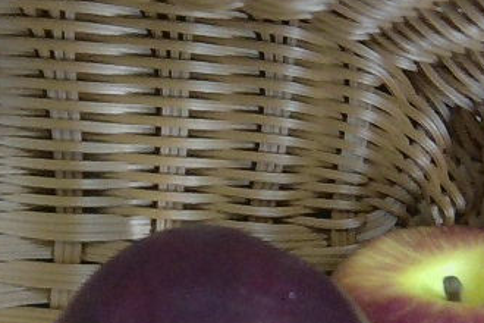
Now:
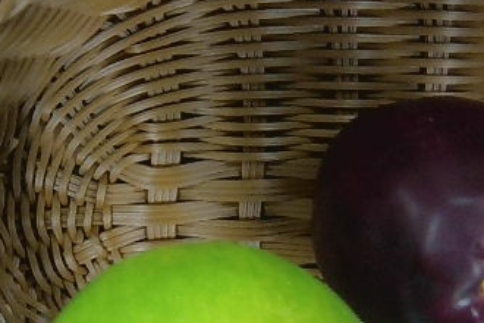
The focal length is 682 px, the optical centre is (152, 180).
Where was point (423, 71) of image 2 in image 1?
[159, 111]
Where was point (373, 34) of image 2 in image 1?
[95, 63]
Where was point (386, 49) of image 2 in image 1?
[112, 82]
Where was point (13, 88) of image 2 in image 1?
out of view
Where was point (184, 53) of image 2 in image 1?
out of view
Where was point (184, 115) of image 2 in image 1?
out of view
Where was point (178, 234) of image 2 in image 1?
out of view
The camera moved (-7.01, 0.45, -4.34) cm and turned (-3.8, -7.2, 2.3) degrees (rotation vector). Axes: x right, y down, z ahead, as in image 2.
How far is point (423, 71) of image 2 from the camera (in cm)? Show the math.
Same point in image 1: (159, 111)
Lens distortion: small
Corrected for the turn = (159, 111) rotated by (3.8, 7.2, -2.3) degrees = (242, 62)
Disparity in x = 242 − 423 = -181 px
Pixels from centre = 242 − 152 = 90 px
Depth = (focal length × move right − pixels from centre × move ahead) ÷ disparity = (682 × (-7.01) − 90 × (-4.34)) ÷ (-181) = (-4780.82 − (-390.6)) ÷ (-181) = -4390.22 ÷ (-181) = 24.3 cm
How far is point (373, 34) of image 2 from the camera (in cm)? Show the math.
Same point in image 1: (95, 63)
Lens distortion: small
Corrected for the turn = (95, 63) rotated by (3.8, 7.2, -2.3) degrees = (175, 17)
Disparity in x = 175 − 373 = -198 px
Pixels from centre = 175 − 152 = 23 px
Depth = (focal length × move right − pixels from centre × move ahead) ÷ disparity = (682 × (-7.01) − 23 × (-4.34)) ÷ (-198) = (-4780.82 − (-99.82)) ÷ (-198) = -4681 ÷ (-198) = 23.6 cm
